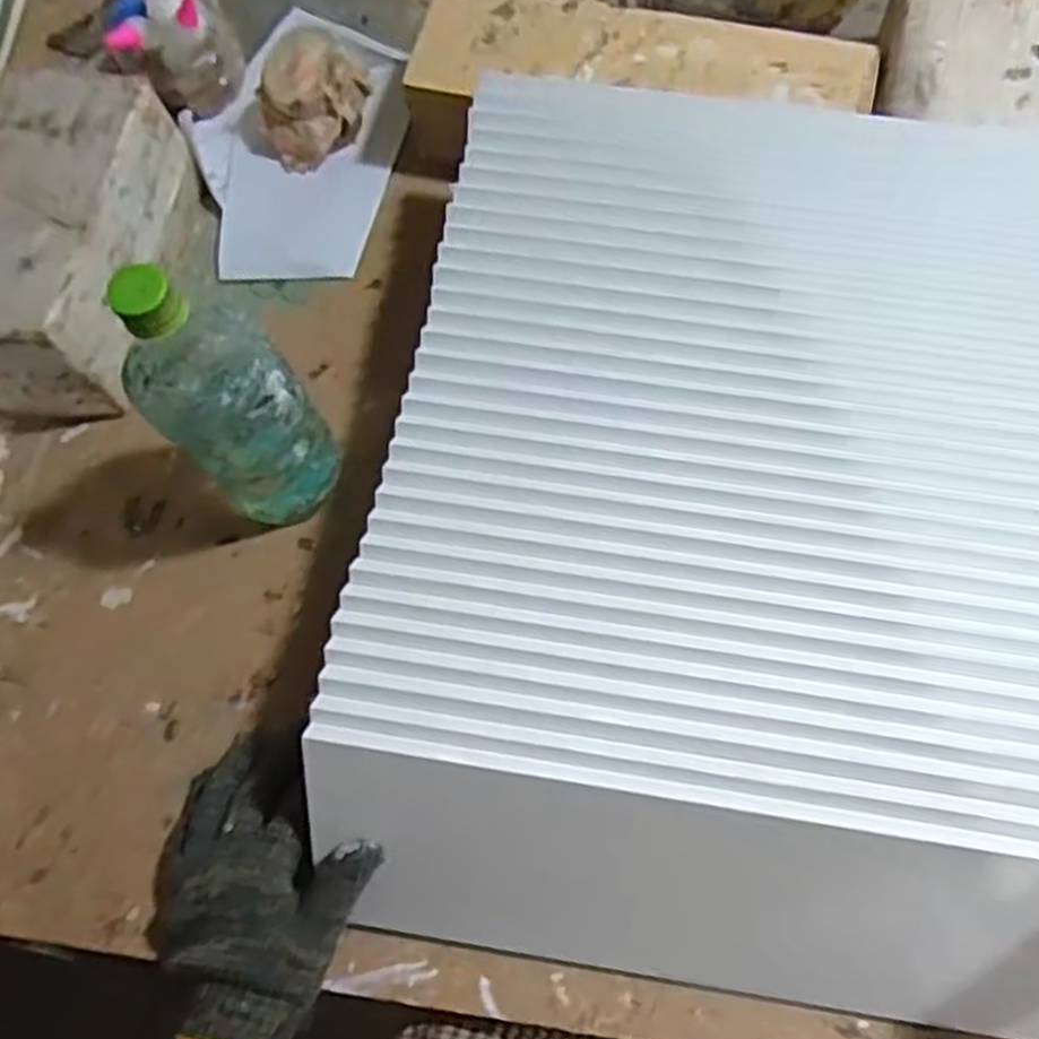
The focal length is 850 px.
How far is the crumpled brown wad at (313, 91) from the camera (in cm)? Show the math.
Endpoints: (302, 27), (302, 173)
Actual span ≈ 11.5 cm
Apparent span = 173 − 27 = 146 px
Distance = focal length × actual span / apparent span = 850 × 11.5 / 146 = 67.0 cm
